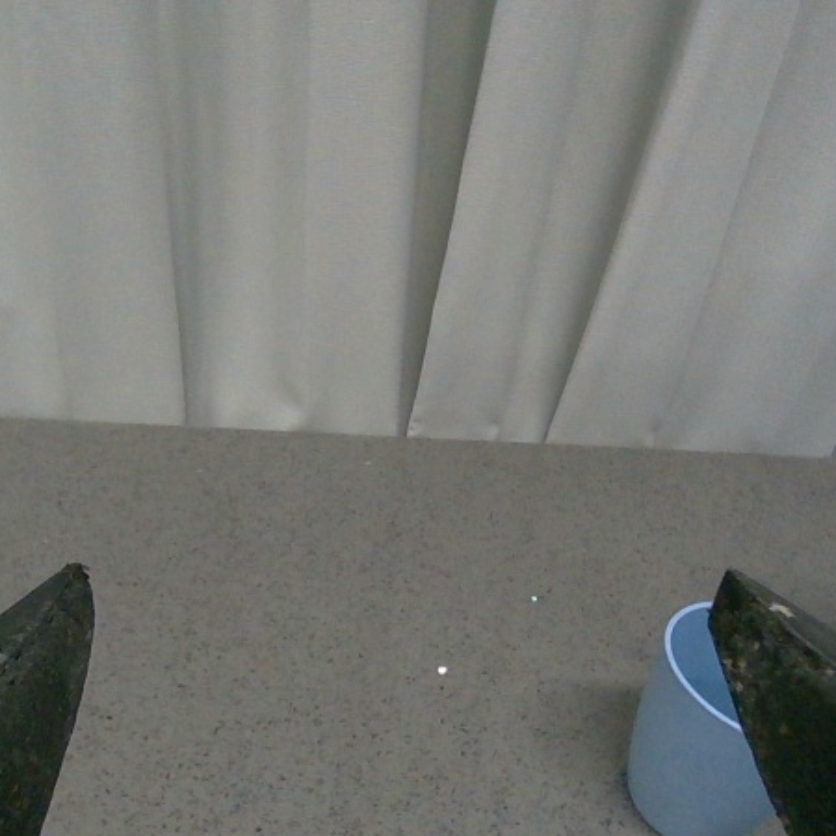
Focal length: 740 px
Input: Please give the horizontal and the vertical move that line up the jaws with the blue cup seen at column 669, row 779. Measure in centimetres. A rough figure will do. Answer in JSON. Positive means right and down.
Output: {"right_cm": 15, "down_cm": 23}
Input: How much approach distance remains between the fingertips and the blue cup, in centimetres? A rough figure will do. Answer in JSON.
Output: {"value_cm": 14}
